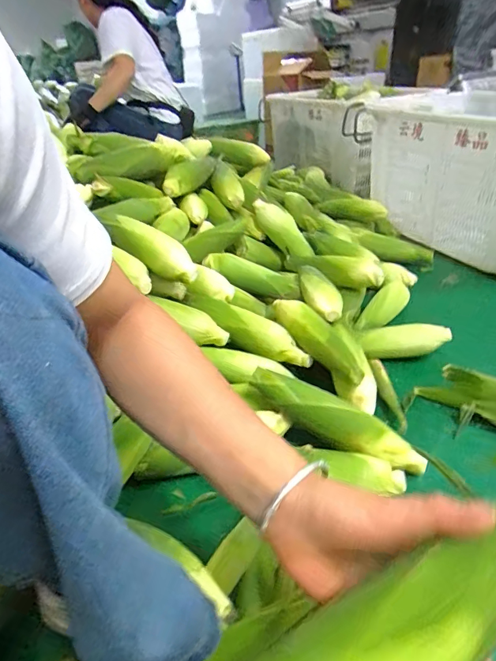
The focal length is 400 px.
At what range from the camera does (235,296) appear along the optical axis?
83.6cm

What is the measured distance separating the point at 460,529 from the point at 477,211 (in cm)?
114.5

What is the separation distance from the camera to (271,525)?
0.261 m

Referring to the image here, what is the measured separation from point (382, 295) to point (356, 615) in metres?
0.793

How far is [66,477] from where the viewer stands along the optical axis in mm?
168

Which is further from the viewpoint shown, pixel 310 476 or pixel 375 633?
pixel 310 476

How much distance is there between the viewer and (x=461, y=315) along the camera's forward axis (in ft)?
3.398

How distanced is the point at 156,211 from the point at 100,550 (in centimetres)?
75.7

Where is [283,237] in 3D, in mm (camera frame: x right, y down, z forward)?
(88, -231, 1001)

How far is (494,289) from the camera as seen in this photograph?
1010 mm

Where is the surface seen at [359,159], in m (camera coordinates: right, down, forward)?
(0.393, -0.602, 1.424)

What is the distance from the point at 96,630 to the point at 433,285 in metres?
1.074

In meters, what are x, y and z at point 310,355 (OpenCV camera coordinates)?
(0.108, 0.044, 0.703)

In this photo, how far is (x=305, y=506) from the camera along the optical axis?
0.251 metres

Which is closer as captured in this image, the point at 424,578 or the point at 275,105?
the point at 424,578

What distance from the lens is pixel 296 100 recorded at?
5.175ft

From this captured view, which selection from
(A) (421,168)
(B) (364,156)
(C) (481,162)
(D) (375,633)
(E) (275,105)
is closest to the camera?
(D) (375,633)

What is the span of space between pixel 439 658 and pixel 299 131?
181.3cm

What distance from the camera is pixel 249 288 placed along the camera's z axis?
0.859 meters

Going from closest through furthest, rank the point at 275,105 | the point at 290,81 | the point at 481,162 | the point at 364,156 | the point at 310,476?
the point at 310,476 → the point at 481,162 → the point at 364,156 → the point at 275,105 → the point at 290,81

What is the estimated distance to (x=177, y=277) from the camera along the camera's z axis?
69.0cm

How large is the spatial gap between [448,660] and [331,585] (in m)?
0.076

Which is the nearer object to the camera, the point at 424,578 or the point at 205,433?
the point at 424,578
